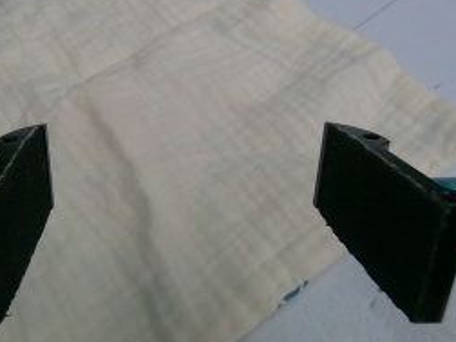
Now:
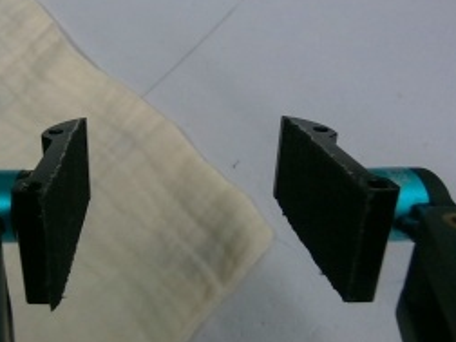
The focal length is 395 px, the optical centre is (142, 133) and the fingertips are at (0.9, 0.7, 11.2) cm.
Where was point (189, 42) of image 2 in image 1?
out of view
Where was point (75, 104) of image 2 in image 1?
[291, 30]
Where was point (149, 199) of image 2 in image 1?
[369, 99]
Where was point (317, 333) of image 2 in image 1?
out of view
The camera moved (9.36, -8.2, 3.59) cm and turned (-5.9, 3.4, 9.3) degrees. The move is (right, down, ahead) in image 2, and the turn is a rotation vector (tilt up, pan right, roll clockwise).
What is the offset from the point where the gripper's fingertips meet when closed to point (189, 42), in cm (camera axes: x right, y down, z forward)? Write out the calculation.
In image 1: out of view, so can't triangulate
Depth by eye ≈ 19.6 cm
Right of the camera = (x - centre x) * depth / focal length = (189 - 142) * 19.6 / 395 = 2.3 cm
Down from the camera = (y - centre y) * depth / focal length = (42 - 133) * 19.6 / 395 = -4.5 cm
Offset = (right, down, depth) - fingertips = (2.3, -4.5, 19.6) - (0.9, 0.7, 11.2) = (1.4, -5.2, 8.4) cm
Between the fingers? no
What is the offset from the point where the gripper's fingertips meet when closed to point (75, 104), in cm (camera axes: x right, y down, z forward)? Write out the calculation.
In image 1: (291, 30)
Lens distortion: small
Without the rotation = (291, 30) rotated by (5.9, -3.4, -9.3) degrees = (248, -34)
Disparity in x = 248 - 75 = 173 px
Pixels from centre = 248 - 142 = 106 px
Depth = (focal length * move right - pixels from centre * move ahead) / disparity = (395 * 9.36 - 106 * 3.59) / 173 = (3697.2 - 380.54) / 173 = 3316.66 / 173 = 19.2 cm
Right of the camera = (x - centre x) * depth / focal length = (75 - 142) * 19.2 / 395 = -3.3 cm
Down from the camera = (y - centre y) * depth / focal length = (104 - 133) * 19.2 / 395 = -1.4 cm
Offset = (right, down, depth) - fingertips = (-3.3, -1.4, 19.2) - (0.9, 0.7, 11.2) = (-4.2, -2.1, 8.0) cm
Between the fingers? no
